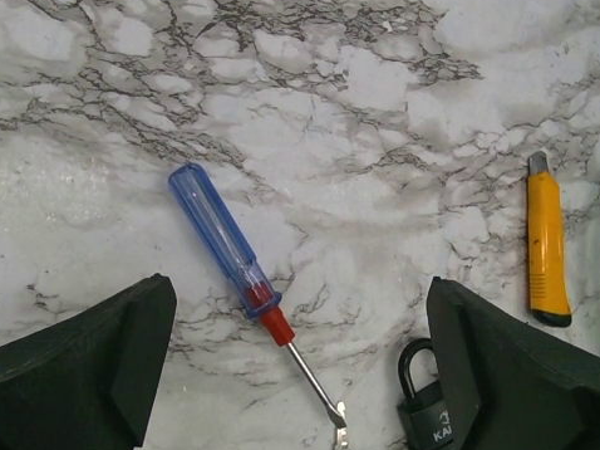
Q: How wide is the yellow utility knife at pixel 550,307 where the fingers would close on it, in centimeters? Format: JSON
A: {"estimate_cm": 2.7}
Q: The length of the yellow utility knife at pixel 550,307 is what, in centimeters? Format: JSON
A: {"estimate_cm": 14.2}
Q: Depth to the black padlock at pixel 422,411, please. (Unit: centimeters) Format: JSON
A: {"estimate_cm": 33.4}
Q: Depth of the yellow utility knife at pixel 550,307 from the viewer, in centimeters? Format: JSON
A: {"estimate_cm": 38.7}
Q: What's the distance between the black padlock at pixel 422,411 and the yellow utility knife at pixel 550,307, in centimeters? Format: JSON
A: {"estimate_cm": 13.9}
